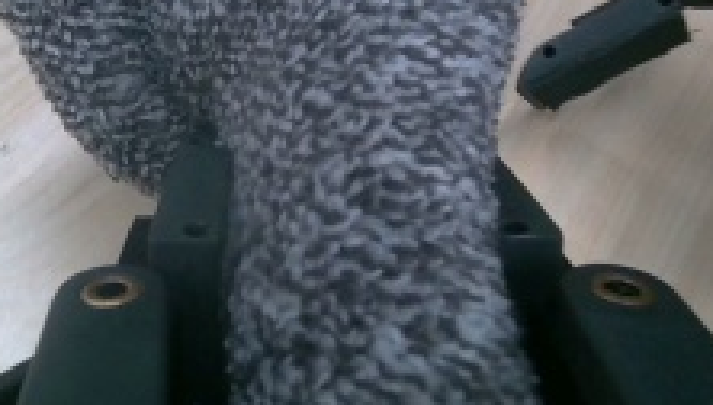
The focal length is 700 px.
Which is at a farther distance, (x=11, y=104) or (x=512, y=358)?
(x=11, y=104)

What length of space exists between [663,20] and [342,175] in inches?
5.00

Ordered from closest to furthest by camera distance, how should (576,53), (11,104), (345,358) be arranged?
1. (345,358)
2. (11,104)
3. (576,53)

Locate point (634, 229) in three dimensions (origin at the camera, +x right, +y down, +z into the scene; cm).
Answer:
(7.2, 0.6, 19.5)

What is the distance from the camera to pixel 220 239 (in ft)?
0.245

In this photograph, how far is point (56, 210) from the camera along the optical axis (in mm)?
148

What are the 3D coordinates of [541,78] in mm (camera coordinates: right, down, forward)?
(45, -31, 178)

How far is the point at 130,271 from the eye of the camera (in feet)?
0.239

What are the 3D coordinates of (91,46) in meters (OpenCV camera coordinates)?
(-0.036, -0.021, 0.091)

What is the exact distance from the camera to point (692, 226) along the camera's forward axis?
0.201 metres

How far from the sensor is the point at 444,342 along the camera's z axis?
0.208ft

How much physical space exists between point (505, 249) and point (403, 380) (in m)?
0.025

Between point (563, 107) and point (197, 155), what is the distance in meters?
0.142

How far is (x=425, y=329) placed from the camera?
6.4 centimetres

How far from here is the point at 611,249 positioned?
0.624ft

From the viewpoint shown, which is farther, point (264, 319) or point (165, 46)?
point (165, 46)

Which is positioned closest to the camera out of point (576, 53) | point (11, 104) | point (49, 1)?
point (49, 1)

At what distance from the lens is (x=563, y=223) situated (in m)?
0.189

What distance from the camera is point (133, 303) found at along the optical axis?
6.8 cm

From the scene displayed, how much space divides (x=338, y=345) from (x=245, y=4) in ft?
0.141

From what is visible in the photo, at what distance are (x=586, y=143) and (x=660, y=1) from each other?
45mm

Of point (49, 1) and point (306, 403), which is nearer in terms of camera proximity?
point (306, 403)
